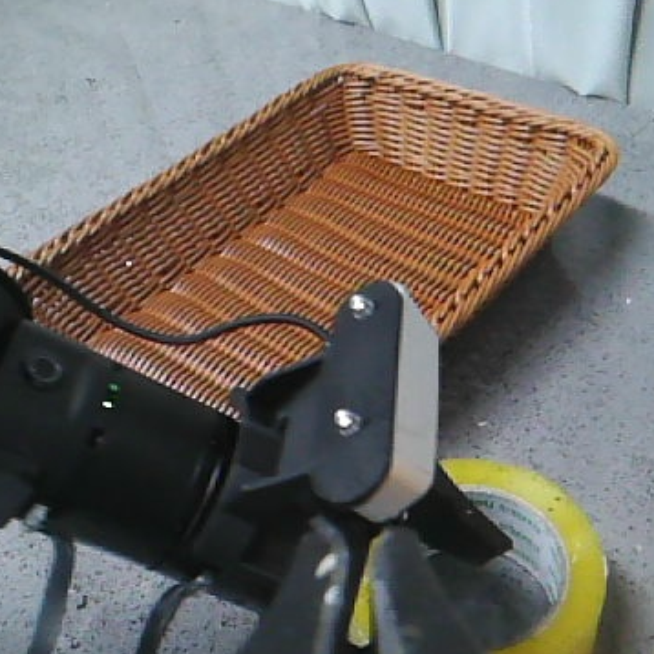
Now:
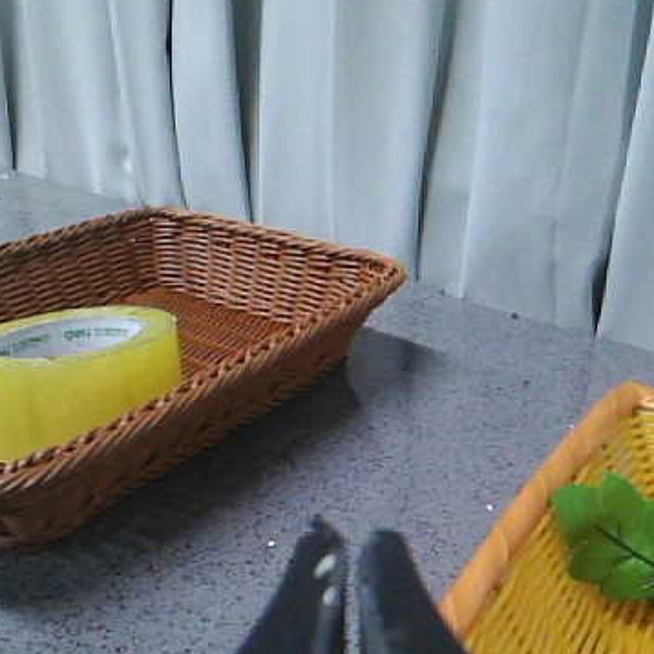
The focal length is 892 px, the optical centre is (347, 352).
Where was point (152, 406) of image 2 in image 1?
hidden
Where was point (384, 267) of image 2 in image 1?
[594, 147]
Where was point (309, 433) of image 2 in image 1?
[519, 343]
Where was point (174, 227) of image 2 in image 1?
[364, 87]
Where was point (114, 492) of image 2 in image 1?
hidden
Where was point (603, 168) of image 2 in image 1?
out of view
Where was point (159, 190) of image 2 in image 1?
out of view
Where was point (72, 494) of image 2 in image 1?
hidden
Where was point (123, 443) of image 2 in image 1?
hidden
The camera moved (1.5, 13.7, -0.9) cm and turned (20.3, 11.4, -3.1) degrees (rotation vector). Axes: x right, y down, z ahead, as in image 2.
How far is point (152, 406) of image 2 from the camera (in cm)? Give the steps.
Match in image 1: hidden, so can't triangulate
Depth: about 41.2 cm
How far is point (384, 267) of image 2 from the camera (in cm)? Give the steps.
Match in image 1: (594, 147)
Lens distortion: small
Without the rotation = (594, 147) rotated by (-20.3, -11.4, 3.1) degrees = (408, 478)
Disparity in y = 478 - 267 = 211 px
Pixels from centre = 478 - 352 = 126 px
Depth = (focal length * move down - pixels from centre * move ahead) / disparity = (892 * 13.7 - 126 * (-0.9)) / 211 = (12220.4 - (-113.4)) / 211 = 12333.8 / 211 = 58.5 cm
